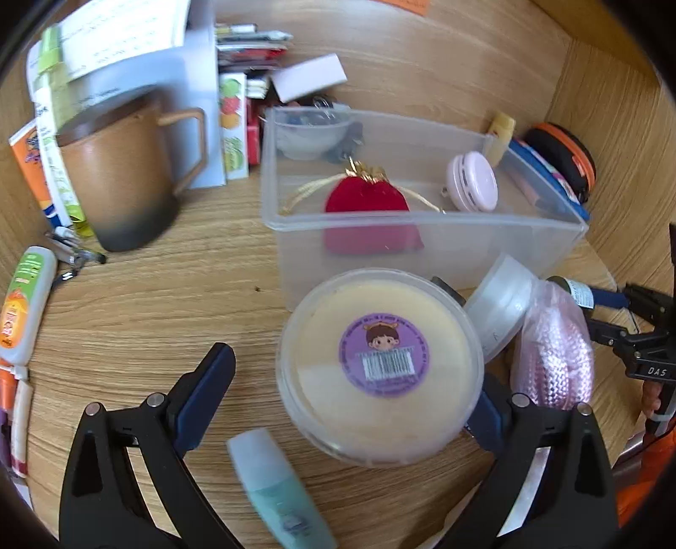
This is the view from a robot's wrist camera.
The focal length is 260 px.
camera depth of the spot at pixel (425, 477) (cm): 9.7
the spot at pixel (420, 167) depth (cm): 26.2
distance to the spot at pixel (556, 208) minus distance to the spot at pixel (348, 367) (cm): 10.4
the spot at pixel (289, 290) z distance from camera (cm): 13.5
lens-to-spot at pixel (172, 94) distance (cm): 14.1
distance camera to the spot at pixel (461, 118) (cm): 33.4
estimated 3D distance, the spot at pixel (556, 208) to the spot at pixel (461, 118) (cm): 24.8
